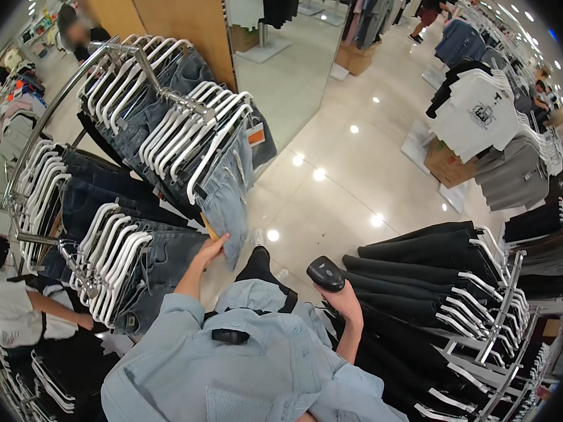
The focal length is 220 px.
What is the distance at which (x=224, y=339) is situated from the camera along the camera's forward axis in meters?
0.286

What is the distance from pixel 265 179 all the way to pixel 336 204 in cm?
59.1

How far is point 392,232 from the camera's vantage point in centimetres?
155.8

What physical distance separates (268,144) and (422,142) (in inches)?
70.55

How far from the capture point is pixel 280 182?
1.712m

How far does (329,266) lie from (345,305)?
98mm

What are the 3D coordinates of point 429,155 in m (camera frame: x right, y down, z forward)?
(1.515, -0.571, 1.788)

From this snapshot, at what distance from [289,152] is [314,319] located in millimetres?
1467

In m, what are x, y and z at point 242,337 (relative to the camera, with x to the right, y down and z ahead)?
(-0.057, 0.192, 0.286)

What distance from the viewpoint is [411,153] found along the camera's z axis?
1.818 metres

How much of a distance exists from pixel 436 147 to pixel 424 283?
68.91 inches

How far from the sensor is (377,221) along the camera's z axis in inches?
62.46

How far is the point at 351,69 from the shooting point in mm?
1941

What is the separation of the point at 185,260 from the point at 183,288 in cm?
41.6

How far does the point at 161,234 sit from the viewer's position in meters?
0.591

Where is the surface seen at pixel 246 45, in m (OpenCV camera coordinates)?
(-0.364, -1.817, 1.845)

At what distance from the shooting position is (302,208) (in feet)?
5.729

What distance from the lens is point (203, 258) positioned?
619 millimetres
